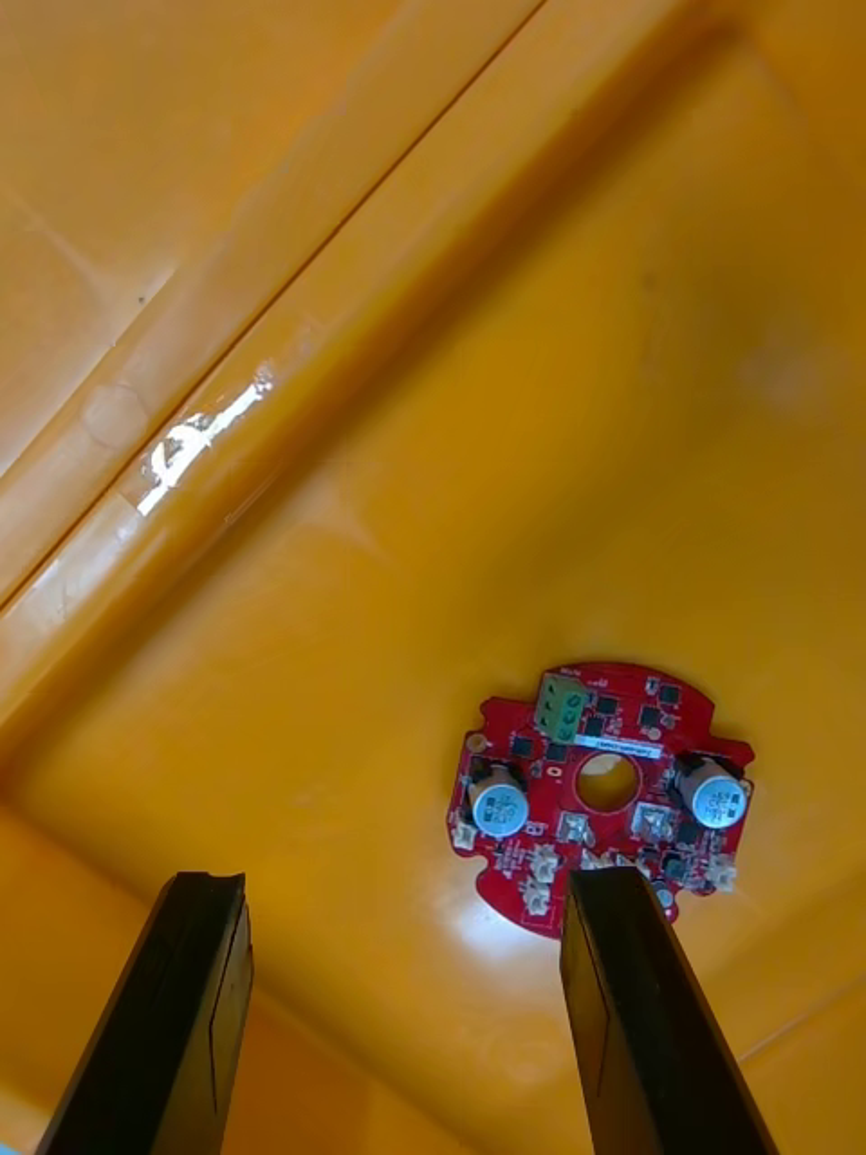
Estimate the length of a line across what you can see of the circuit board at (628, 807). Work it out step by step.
True span ≈ 9.0 cm
Opposite edges: (459, 774), (740, 830)
Apparent span = sqrt((740 - 459)^2 + (830 - 774)^2) = 287 px
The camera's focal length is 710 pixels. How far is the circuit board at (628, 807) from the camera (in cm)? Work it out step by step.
Depth = focal length * true span / apparent span = 710 * 9.0 / 287 = 22.3 cm
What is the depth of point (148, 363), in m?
0.128
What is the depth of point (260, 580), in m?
0.206
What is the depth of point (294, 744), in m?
0.222
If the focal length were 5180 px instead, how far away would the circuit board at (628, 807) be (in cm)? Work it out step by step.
Depth = focal length * true span / apparent span = 5180 * 9.0 / 287 = 162.4 cm
